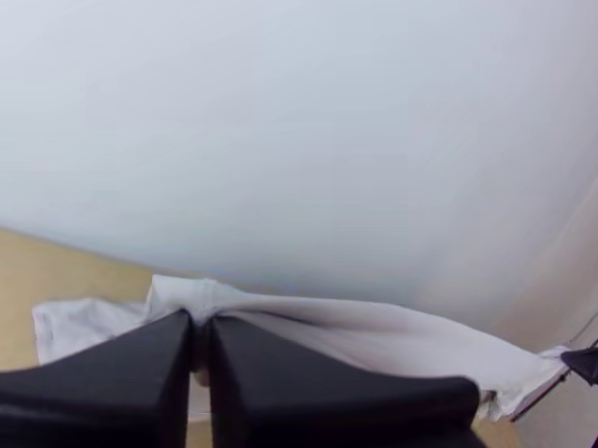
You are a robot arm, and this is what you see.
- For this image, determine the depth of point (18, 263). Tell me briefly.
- Looking through the camera, point (18, 263) is about 0.402 m away.
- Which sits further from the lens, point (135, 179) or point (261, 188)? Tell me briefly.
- Between point (135, 179) and point (261, 188), the one that lies farther from the camera is point (261, 188).
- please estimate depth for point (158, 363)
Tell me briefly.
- Looking through the camera, point (158, 363) is about 0.058 m away.
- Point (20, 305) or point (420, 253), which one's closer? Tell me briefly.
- Of point (420, 253) and point (20, 305), nearest the camera position is point (20, 305).
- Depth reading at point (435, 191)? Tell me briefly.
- The depth of point (435, 191) is 0.682 m.
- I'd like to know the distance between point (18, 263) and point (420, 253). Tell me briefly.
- A straight line from point (18, 263) to point (420, 253) would be 0.706 m long.
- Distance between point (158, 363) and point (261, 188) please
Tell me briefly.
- Going straight from point (158, 363) to point (261, 188) covers 0.499 m.
